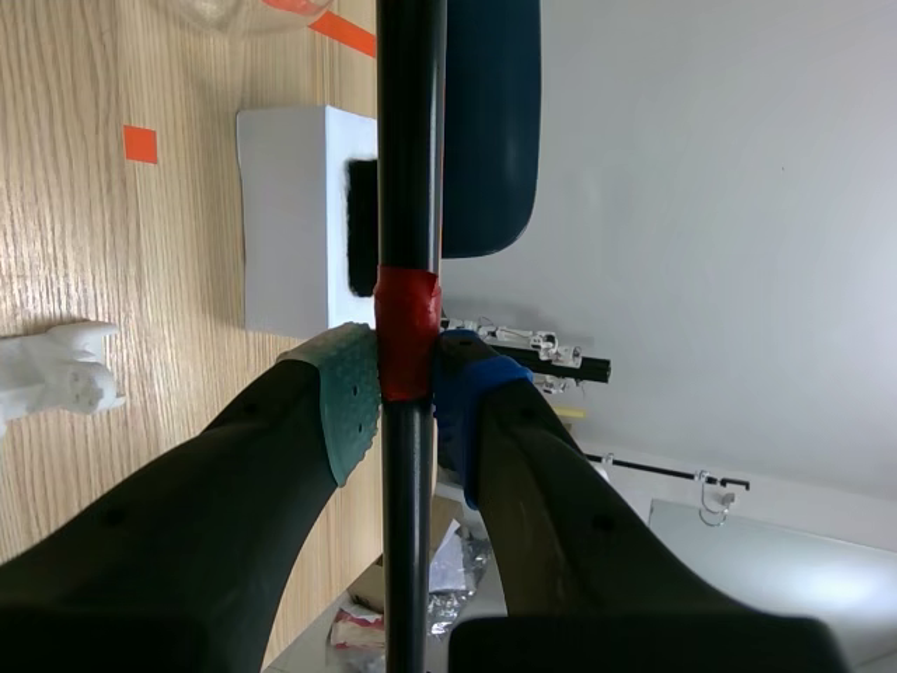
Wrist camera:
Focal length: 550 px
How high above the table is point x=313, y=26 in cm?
about 0.0 cm
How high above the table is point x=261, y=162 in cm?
about 1.9 cm
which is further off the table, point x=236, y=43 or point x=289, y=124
point x=289, y=124
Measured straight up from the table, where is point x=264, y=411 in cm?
about 25.3 cm
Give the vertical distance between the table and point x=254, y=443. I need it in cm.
about 25.6 cm
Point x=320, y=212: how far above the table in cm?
about 7.1 cm
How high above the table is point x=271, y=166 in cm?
about 2.9 cm
